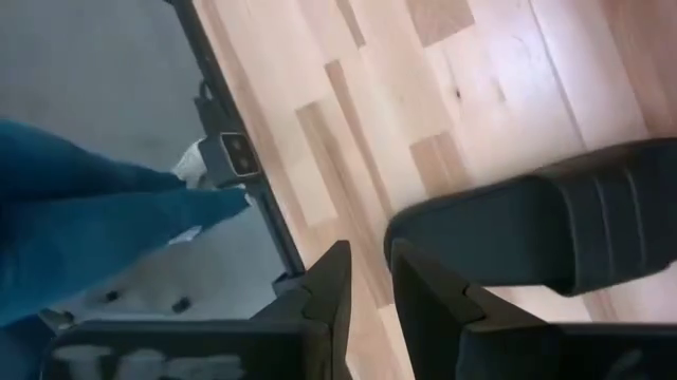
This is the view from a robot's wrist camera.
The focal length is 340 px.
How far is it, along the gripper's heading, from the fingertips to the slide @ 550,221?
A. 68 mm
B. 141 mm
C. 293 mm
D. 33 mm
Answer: B
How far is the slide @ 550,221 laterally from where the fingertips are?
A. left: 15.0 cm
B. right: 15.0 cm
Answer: B
